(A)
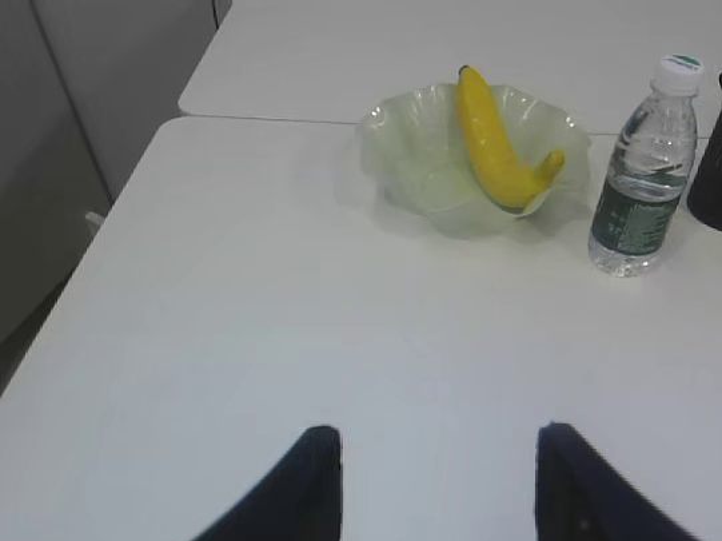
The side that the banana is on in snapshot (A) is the right.
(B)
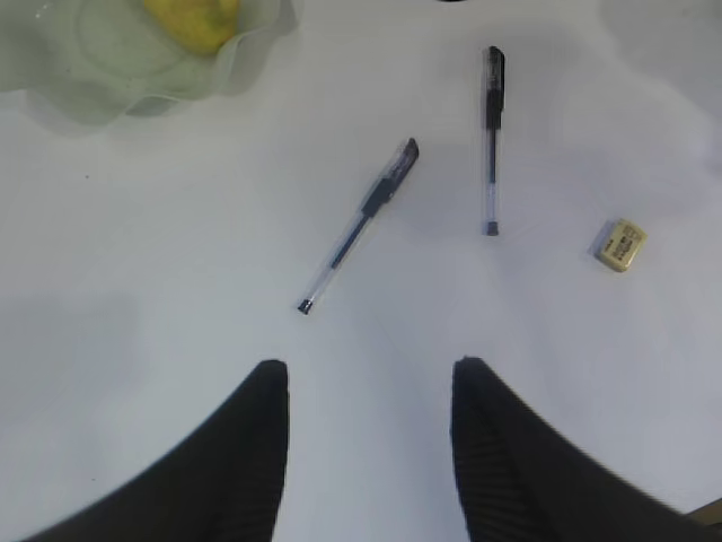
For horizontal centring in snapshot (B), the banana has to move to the right.
